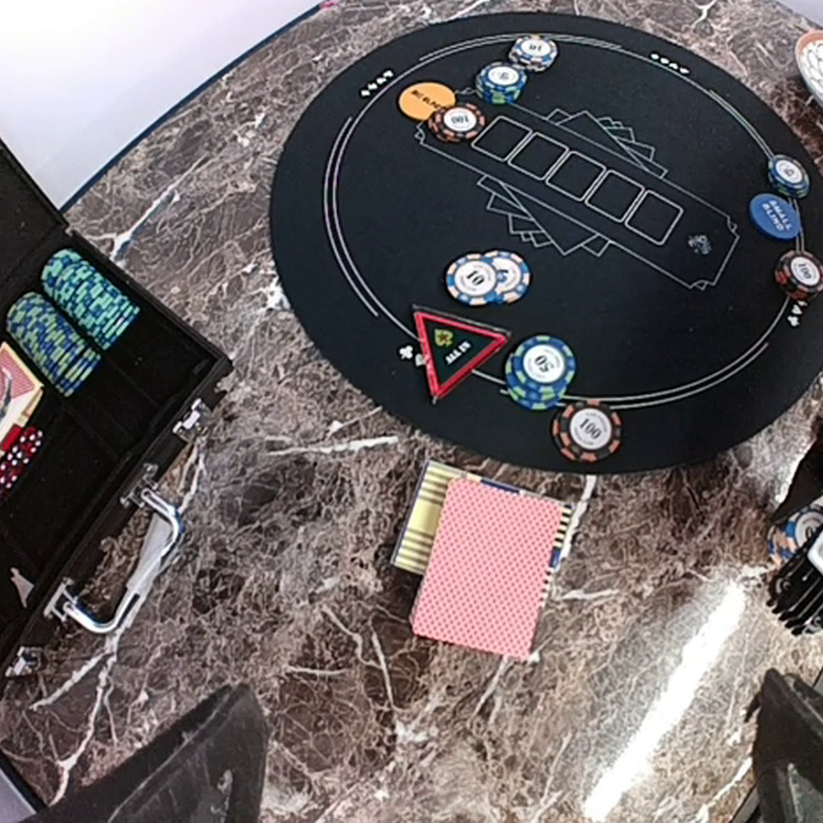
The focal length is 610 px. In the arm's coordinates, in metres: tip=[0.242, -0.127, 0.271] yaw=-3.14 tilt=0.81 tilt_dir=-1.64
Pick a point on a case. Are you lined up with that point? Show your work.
Case: pixel (117, 434)
Spot straight below the gripper: (474, 661)
Error right in the image ≈ -0.238 m
Error up in the image ≈ 0.128 m
Image right, in the arm's axes = (cos(yaw), sin(yaw)) = (cos(-3.14), sin(-3.14)) = (-1.000, -0.002)
Image up, in the arm's axes = (-sin(yaw), cos(yaw)) = (0.002, -1.000)
Move = error right · image right + error up · image up = -0.238 · (-1.000, -0.002) + 0.128 · (0.002, -1.000) = (0.238, -0.128) m
New position = tip + move = (0.242, -0.127) + (0.238, -0.128) = (0.480, -0.255) m
Length of the move = √(0.238² + (-0.128)²) = 0.270 m
Lined up (within 0.02 m)? 0.270 ≥ 0.02, so no
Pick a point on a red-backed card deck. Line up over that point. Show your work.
Red-backed card deck: pixel (489, 563)
Spot straight below the gripper: (474, 661)
Error right in the image ≈ 0.007 m
Error up in the image ≈ 0.055 m
Image right, in the arm's axes = (cos(yaw), sin(yaw)) = (cos(-3.14), sin(-3.14)) = (-1.000, -0.002)
Image up, in the arm's axes = (-sin(yaw), cos(yaw)) = (0.002, -1.000)
Move = error right · image right + error up · image up = 0.007 · (-1.000, -0.002) + 0.055 · (0.002, -1.000) = (-0.007, -0.055) m
New position = tip + move = (0.242, -0.127) + (-0.007, -0.055) = (0.235, -0.182) m
Length of the move = √((-0.007)² + (-0.055)²) = 0.055 m
Lined up before the move (within 0.02 m)? 0.055 ≥ 0.02, so no
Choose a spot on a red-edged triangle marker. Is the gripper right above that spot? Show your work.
Red-edged triangle marker: pixel (459, 346)
Spot straight below the gripper: (474, 661)
Error right in the image ≈ -0.011 m
Error up in the image ≈ 0.198 m
Image right, in the arm's axes = (cos(yaw), sin(yaw)) = (cos(-3.14), sin(-3.14)) = (-1.000, -0.002)
Image up, in the arm's axes = (-sin(yaw), cos(yaw)) = (0.002, -1.000)
Move = error right · image right + error up · image up = -0.011 · (-1.000, -0.002) + 0.198 · (0.002, -1.000) = (0.011, -0.198) m
New position = tip + move = (0.242, -0.127) + (0.011, -0.198) = (0.253, -0.325) m
Length of the move = √(0.011² + (-0.198)²) = 0.198 m
Lined up (within 0.02 m)? 0.198 ≥ 0.02, so no
